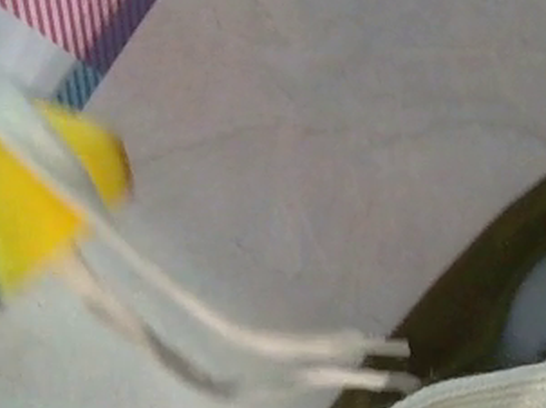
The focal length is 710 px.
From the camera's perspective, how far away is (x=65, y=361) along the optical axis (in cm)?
49.4

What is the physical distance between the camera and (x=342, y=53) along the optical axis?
1.484 ft

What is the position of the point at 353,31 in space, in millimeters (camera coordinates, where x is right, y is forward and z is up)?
(51, 454, 107)

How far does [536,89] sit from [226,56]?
0.766 ft

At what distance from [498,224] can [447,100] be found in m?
0.113

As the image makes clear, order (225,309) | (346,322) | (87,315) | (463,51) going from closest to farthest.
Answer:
(346,322) → (463,51) → (225,309) → (87,315)

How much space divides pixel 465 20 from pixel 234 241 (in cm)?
18.8

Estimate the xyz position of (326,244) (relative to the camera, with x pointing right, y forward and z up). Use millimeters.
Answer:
(31, 402, -23)

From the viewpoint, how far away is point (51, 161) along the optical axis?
0.150 m

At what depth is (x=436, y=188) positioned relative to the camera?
1.224 ft

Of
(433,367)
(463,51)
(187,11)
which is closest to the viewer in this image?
(433,367)

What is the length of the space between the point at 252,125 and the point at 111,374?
18.7cm

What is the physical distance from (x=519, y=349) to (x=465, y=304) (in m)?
0.030

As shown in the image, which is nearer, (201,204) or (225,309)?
(225,309)

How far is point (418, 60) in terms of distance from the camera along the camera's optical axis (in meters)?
0.414

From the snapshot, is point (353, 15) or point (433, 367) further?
point (353, 15)

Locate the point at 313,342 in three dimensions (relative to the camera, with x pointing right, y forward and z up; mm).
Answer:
(22, 381, -75)

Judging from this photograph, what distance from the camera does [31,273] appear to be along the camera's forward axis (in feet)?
0.493

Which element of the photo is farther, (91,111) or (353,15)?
(91,111)

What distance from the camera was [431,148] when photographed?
0.384 metres

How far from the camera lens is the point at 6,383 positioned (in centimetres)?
52.5

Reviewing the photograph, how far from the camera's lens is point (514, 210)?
0.296m

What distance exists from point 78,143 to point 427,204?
0.248m
